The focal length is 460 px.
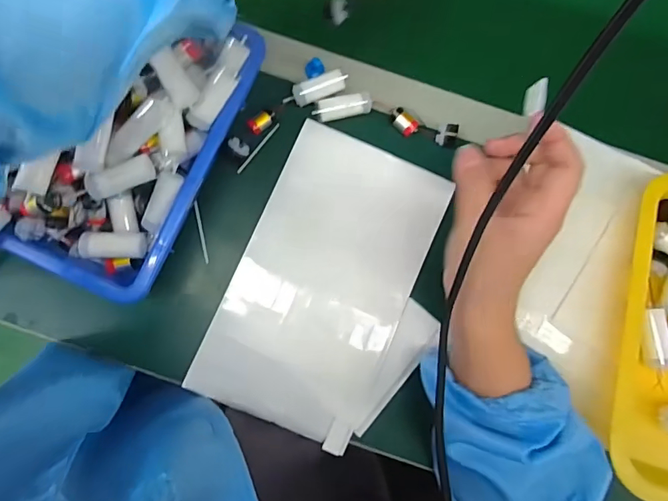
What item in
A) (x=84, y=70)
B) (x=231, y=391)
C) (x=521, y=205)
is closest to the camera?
(x=84, y=70)

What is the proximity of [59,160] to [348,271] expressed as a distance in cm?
24.8

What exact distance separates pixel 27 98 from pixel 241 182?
0.216 m

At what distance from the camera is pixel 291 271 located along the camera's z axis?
0.414 m

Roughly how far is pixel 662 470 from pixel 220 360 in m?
0.356

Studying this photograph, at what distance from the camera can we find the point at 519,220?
32.0cm

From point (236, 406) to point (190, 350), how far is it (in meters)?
0.062

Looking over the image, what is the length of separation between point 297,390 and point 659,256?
332 mm

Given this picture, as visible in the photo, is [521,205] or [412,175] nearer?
[521,205]

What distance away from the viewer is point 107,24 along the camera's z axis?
219mm

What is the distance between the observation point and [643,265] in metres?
0.391

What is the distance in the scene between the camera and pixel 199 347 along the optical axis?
15.92 inches

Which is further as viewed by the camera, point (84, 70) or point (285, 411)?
point (285, 411)

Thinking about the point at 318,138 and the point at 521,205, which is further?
the point at 318,138

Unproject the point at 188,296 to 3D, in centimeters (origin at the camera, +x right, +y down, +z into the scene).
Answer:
(-13.1, 4.1, 41.2)

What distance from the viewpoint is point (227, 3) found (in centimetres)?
24.5

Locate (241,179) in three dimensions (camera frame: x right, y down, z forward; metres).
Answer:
(-0.086, -0.066, 0.418)

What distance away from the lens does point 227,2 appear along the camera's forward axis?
24.5 cm

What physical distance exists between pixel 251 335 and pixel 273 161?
0.157m

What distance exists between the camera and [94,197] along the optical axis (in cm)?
33.6

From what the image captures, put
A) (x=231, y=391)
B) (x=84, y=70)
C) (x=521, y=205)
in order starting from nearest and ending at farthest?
1. (x=84, y=70)
2. (x=521, y=205)
3. (x=231, y=391)

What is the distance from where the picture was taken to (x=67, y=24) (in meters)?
0.205

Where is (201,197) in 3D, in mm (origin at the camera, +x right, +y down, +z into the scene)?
(-123, -49, 416)
